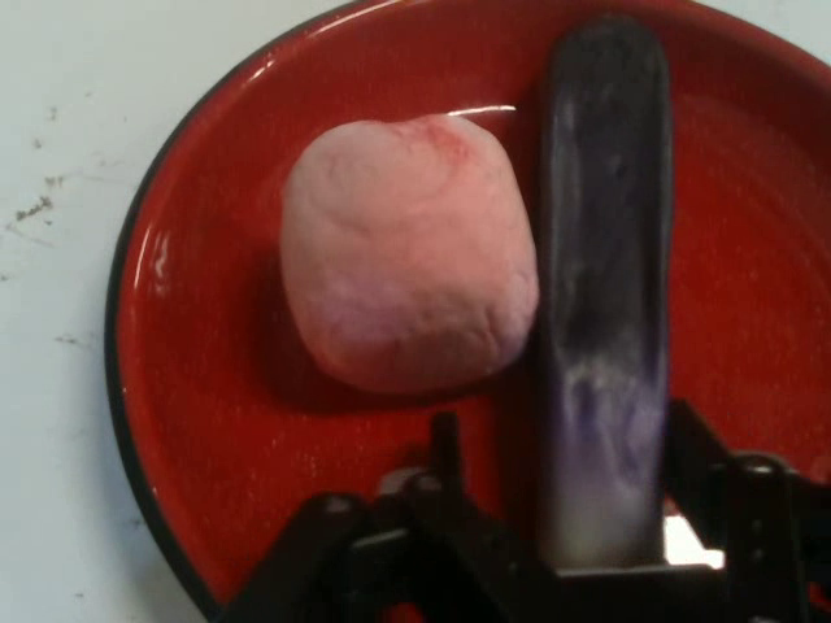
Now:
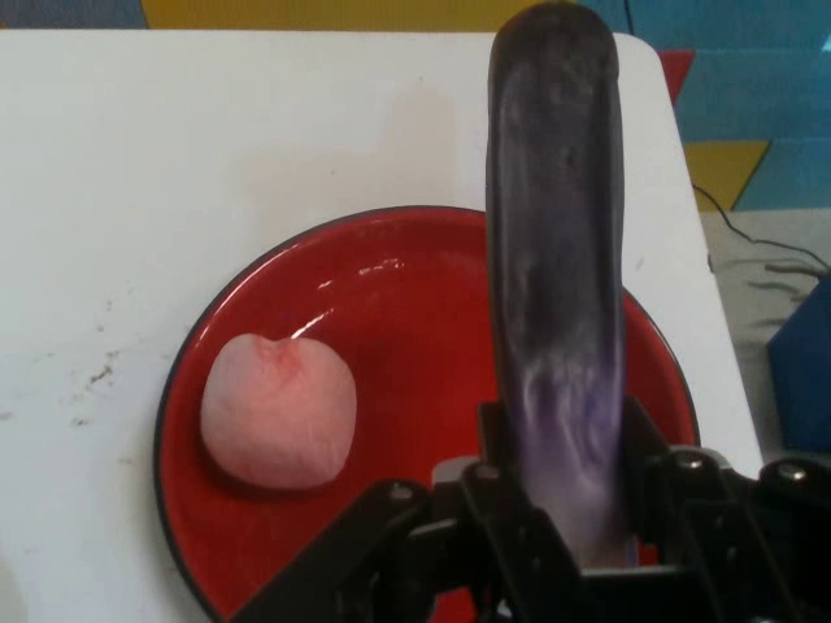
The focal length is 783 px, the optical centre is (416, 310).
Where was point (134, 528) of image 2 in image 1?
[78, 450]
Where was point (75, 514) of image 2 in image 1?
out of view
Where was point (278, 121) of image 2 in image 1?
out of view
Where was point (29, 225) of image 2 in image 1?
out of view
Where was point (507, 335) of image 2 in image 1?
moved
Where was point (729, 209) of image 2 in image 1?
hidden
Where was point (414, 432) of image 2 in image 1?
hidden
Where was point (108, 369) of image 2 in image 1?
[46, 201]
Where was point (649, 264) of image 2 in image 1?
out of view
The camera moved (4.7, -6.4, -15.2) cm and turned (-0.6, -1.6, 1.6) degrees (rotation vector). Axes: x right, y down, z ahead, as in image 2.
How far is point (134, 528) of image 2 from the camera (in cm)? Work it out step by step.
Same point in image 1: (78, 450)
Lens distortion: small
Corrected for the turn = (78, 450) rotated by (0.6, 1.6, -1.6) degrees = (108, 449)
Disparity in y = 449 − 528 = -79 px
Pixels from centre = 449 − 310 = 139 px
Depth = (focal length × move down − pixels from centre × move ahead) / disparity = (783 × (-6.4) − 139 × (-15.2)) / (-79) = (-5011.2 − (-2112.8)) / (-79) = -2898.4 / (-79) = 36.7 cm
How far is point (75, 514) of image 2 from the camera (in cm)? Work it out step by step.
Same point in image 1: out of view, so can't triangulate
Depth ≈ 36.7 cm
